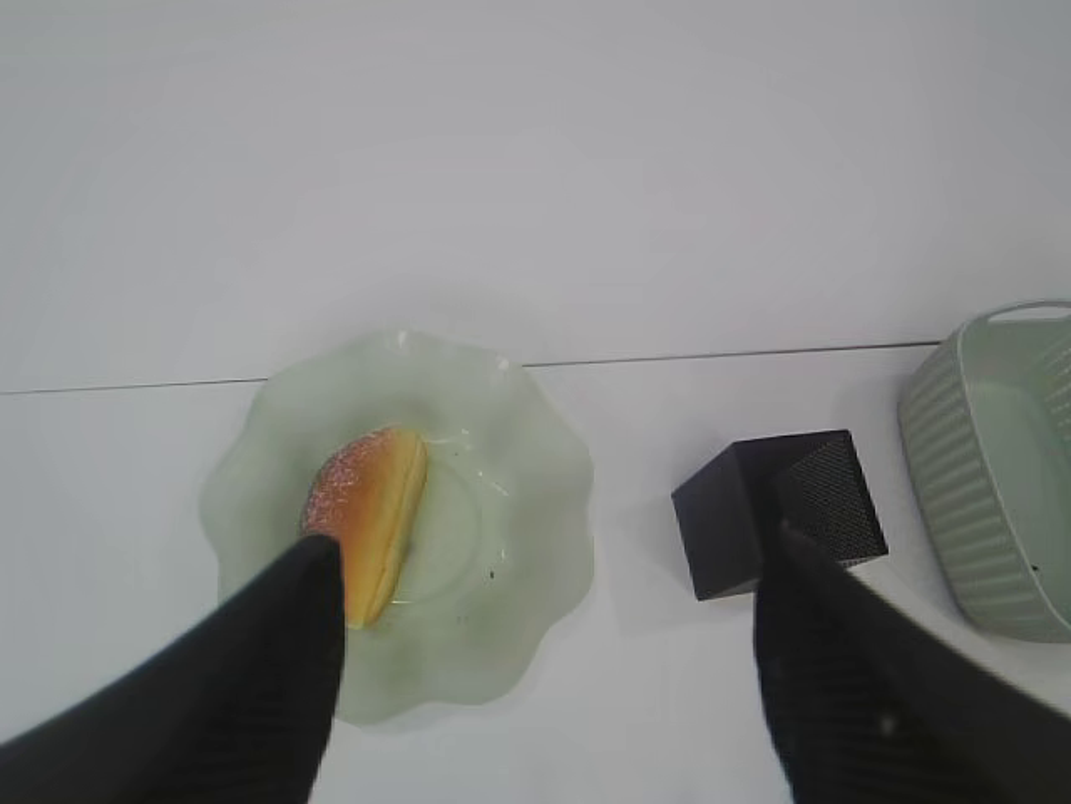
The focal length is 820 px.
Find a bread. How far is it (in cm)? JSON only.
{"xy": [370, 515], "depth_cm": 45.5}
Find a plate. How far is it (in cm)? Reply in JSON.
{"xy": [517, 501], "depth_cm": 52.1}
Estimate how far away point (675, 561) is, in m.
0.536
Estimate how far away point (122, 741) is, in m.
0.070
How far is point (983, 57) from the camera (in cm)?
77.9
